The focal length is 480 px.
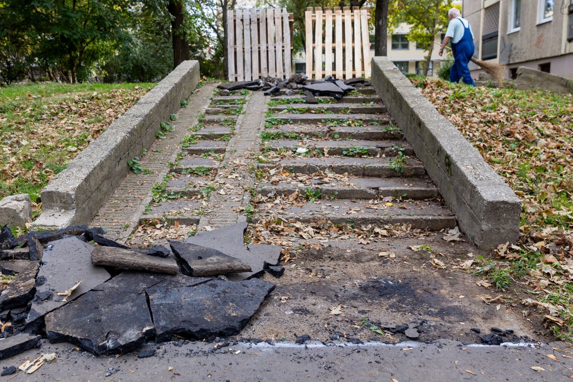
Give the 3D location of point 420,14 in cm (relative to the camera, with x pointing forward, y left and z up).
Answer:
(3172, -880, 1166)

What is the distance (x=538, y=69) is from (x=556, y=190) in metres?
14.7

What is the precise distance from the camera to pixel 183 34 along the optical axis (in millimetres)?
15318

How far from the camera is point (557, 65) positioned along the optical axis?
16935 millimetres

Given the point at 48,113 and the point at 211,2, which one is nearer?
the point at 48,113

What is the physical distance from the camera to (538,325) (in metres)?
3.52

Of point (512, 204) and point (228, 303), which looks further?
point (512, 204)

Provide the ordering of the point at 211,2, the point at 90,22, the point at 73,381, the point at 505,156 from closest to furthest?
1. the point at 73,381
2. the point at 505,156
3. the point at 90,22
4. the point at 211,2

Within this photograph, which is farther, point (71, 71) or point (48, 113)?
point (71, 71)

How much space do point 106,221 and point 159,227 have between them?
61 cm

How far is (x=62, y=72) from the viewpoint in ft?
54.3

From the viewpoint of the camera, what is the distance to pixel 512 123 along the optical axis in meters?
7.85

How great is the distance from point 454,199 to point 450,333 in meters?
2.31

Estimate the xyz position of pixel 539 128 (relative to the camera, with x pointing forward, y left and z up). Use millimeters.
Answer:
(7752, -3955, 989)

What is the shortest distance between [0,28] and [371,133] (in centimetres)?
1195

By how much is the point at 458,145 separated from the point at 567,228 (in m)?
1.45

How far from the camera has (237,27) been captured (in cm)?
1132

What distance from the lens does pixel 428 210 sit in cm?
556

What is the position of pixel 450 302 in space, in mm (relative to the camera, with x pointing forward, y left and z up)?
(3845, -1262, -858)

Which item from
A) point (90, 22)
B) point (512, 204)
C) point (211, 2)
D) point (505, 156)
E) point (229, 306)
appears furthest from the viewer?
point (211, 2)

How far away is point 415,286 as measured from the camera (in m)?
4.11

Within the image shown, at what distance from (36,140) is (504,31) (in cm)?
1987

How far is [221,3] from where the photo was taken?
79.9 feet
